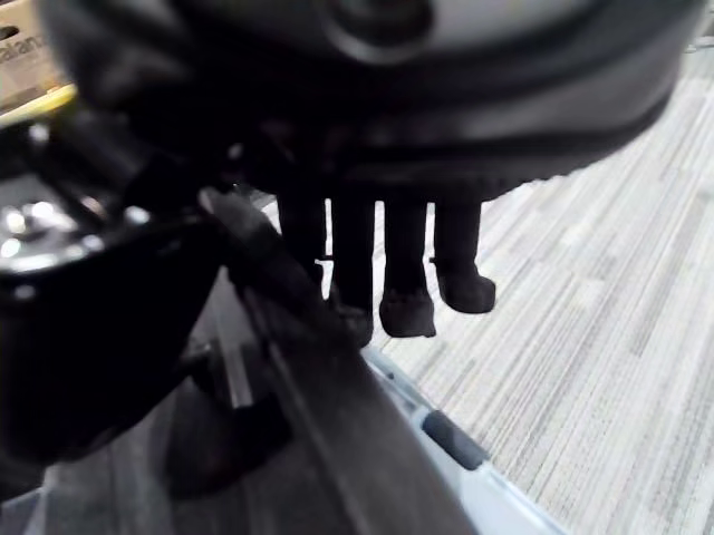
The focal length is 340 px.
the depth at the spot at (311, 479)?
6.1 cm from the camera.

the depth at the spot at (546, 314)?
66.2 cm from the camera.

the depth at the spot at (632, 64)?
6.2 cm from the camera.

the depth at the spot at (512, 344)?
64.3 cm from the camera.

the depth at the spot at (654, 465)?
47.3 cm from the camera.

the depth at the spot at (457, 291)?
12.8 cm from the camera.

